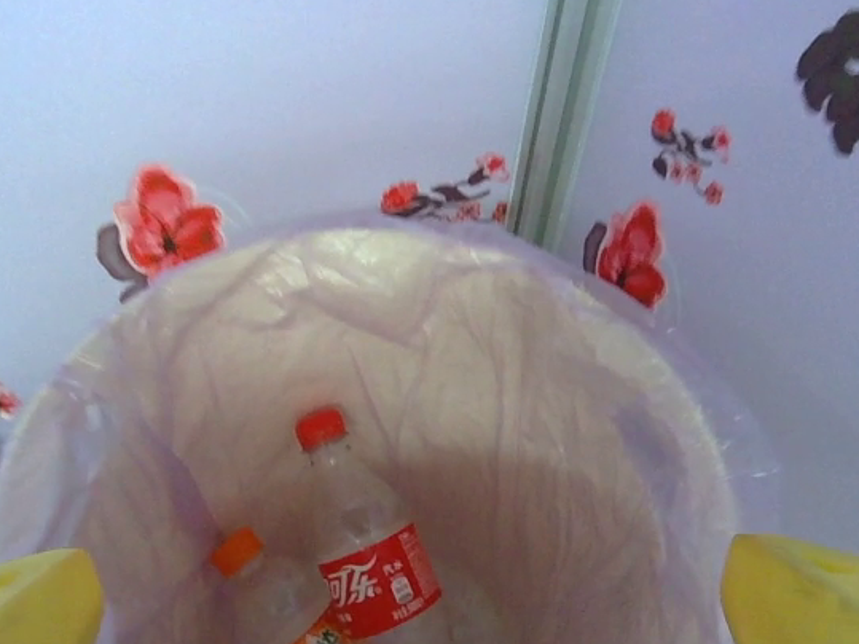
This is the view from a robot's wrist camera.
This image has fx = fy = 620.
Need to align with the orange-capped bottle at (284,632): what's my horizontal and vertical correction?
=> Left by 65 millimeters; down by 222 millimeters.
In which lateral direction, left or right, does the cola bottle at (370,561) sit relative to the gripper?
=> Left.
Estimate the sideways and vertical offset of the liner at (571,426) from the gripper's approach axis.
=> Right by 82 millimeters; down by 95 millimeters.
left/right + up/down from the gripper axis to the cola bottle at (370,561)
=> Left by 17 millimeters; down by 190 millimeters.
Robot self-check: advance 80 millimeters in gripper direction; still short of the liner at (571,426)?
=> Yes.
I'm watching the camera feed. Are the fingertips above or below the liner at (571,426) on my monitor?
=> Below.
